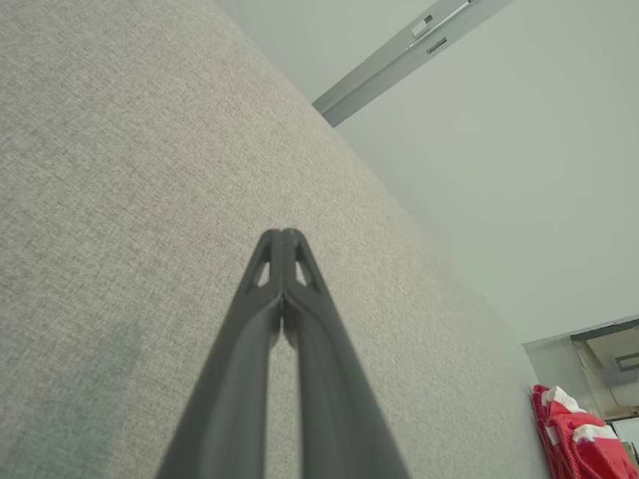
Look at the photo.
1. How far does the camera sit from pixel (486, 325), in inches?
20.6 inches
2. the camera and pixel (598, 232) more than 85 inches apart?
nope
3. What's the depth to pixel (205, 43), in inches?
10.4 inches
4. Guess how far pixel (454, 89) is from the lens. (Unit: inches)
26.2 inches
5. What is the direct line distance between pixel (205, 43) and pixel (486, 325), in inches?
19.3 inches
